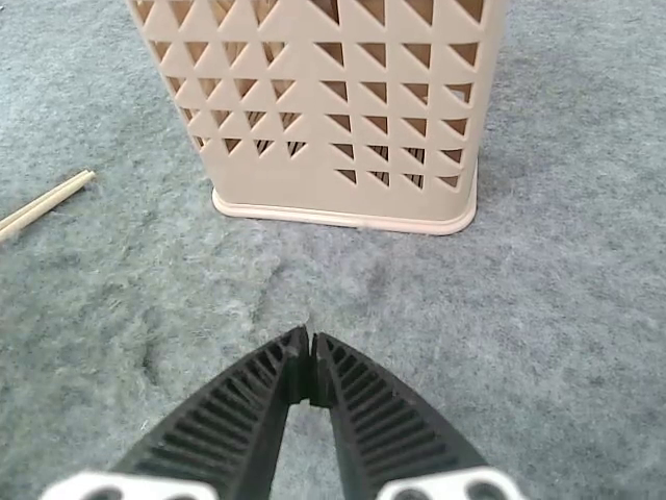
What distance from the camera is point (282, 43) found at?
172 mm

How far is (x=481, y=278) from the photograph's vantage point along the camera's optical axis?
21.6 cm

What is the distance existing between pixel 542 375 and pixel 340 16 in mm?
154

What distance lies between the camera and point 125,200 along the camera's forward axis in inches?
10.62

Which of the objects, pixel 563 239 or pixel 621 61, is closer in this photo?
pixel 563 239

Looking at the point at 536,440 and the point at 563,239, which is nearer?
the point at 536,440

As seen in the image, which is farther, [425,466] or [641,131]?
[641,131]

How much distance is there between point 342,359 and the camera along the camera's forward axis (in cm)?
11.8

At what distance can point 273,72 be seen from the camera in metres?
0.18

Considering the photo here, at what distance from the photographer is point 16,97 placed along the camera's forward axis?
35.0 centimetres

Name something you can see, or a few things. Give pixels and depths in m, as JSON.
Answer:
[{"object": "loose chopsticks", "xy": [47, 200], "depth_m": 0.272}, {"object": "basket", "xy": [343, 115], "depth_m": 0.191}]

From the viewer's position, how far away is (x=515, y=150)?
0.27m

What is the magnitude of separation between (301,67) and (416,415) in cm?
13.5

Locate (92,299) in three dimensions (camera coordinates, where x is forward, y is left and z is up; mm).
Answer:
(229, 122, -24)

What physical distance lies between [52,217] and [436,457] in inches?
10.41

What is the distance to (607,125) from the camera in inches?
10.65

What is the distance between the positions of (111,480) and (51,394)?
0.524 ft

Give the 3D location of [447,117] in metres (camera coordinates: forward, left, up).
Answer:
(0.181, -0.040, 0.051)
